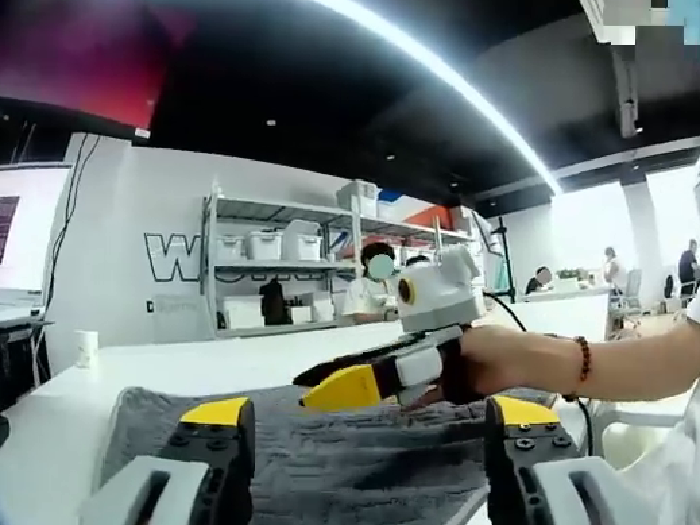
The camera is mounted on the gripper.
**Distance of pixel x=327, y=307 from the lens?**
Roughly 296.7 centimetres from the viewpoint.

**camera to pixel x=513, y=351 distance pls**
21.8 centimetres or so.

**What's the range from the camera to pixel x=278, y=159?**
I'd estimate 330.7 centimetres.

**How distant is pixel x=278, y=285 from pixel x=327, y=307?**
Looks like 56.4 centimetres.

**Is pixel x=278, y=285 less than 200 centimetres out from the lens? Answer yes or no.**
No.

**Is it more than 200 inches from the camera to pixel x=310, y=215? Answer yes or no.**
No.

